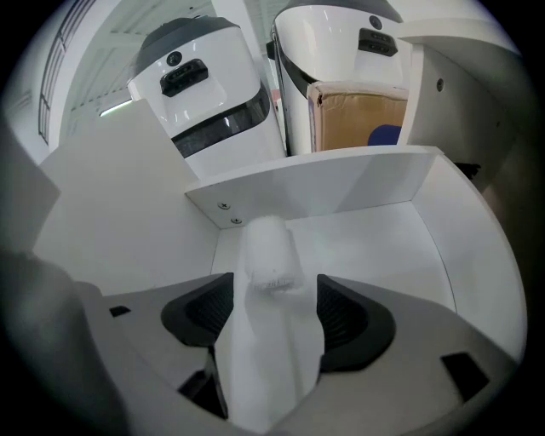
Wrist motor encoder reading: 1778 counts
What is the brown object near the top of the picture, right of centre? A cardboard box
Kindly provide the distance between the back wall near <341, 184> and the point at <362, 172>. A rough figure will do. Tell me briefly. ~1 in
How far back from the lens is the back wall near <341, 184>? A rough figure will do. Tell me briefly. It's roughly 5 in from the lens.
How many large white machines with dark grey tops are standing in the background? Two
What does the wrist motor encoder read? The wrist motor encoder reads 1778 counts.
In this picture, how far from the camera is the point at <362, 172>? A rough figure will do. Tell me briefly. The point at <362, 172> sits about 4 in away.
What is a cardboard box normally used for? It is normally used for storing or shipping things.
